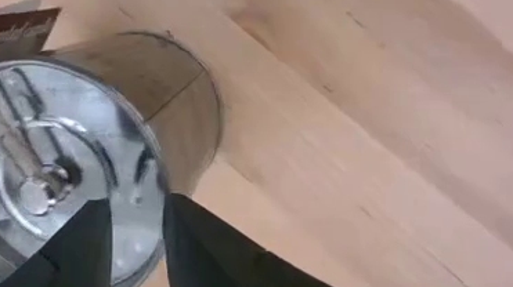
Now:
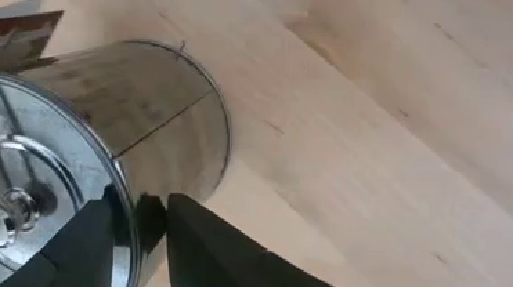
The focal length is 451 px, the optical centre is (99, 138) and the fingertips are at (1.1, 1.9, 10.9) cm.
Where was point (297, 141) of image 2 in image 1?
[244, 115]
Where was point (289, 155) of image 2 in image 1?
[238, 127]
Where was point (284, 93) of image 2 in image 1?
[230, 74]
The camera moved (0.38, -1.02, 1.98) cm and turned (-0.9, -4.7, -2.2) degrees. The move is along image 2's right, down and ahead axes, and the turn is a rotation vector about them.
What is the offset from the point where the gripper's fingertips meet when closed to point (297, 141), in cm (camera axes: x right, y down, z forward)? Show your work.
Same point in image 1: (244, 115)
Lens distortion: small
Corrected for the turn = (244, 115) rotated by (0.9, 4.7, 2.2) degrees = (287, 114)
Shift in y = 114 - 141 = -27 px
Pixels from centre = 114 - 138 = -24 px
Depth = (focal length × move down - pixels from centre × move ahead) / shift = (451 × (-1.02) - (-24) × 1.98) / (-27) = (-460.02 - (-47.52)) / (-27) = -412.5 / (-27) = 15.3 cm
Right of the camera = (x - centre x) × depth / focal length = (297 - 99) × 15.3 / 451 = 6.7 cm
Down from the camera = (y - centre y) × depth / focal length = (141 - 138) × 15.3 / 451 = 0.1 cm
From the fingertips = (right, down, depth) - fingertips = (6.7, 0.1, 15.3) - (1.1, 1.9, 10.9) = (5.6, -1.8, 4.4) cm
Between the fingers? no
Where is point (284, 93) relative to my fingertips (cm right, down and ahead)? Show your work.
Same point in image 1: (230, 74)
Lens distortion: small
Corrected for the turn = (230, 74) rotated by (0.9, 4.7, 2.2) degrees = (274, 71)
Shift in y = 71 - 93 = -22 px
Pixels from centre = 71 - 138 = -67 px
Depth = (focal length × move down - pixels from centre × move ahead) / shift = (451 × (-1.02) - (-67) × 1.98) / (-22) = (-460.02 - (-132.66)) / (-22) = -327.36 / (-22) = 14.9 cm
Right of the camera = (x - centre x) × depth / focal length = (284 - 99) × 14.9 / 451 = 6.1 cm
Down from the camera = (y - centre y) × depth / focal length = (93 - 138) × 14.9 / 451 = -1.5 cm
From the fingertips = (right, down, depth) - fingertips = (6.1, -1.5, 14.9) - (1.1, 1.9, 10.9) = (5.0, -3.4, 4.0) cm
Between the fingers? no
